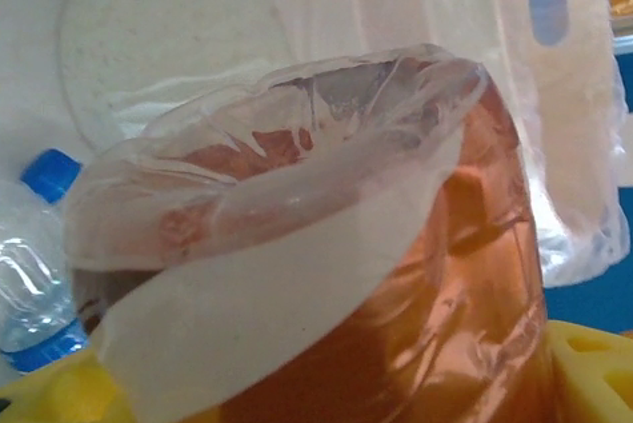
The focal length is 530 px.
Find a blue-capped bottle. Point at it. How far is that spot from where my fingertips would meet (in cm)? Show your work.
Where the fingertips would meet: at (383, 341), depth ~ 9.4 cm
Blue-capped bottle: at (8, 287), depth ~ 25.7 cm
Forward = object depth - fingertip depth = 25.7 - 9.4 = 16.3 cm
Right of the fingertips ~ -18.4 cm
Down from the fingertips ~ 3.5 cm
Distance = sqrt(forward**2 + right**2 + down**2) = sqrt(16.3**2 + (-18.4)**2 + 3.5**2) = 24.8 cm
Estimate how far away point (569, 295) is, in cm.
75.3
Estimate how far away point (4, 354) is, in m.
0.276
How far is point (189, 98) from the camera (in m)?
0.269
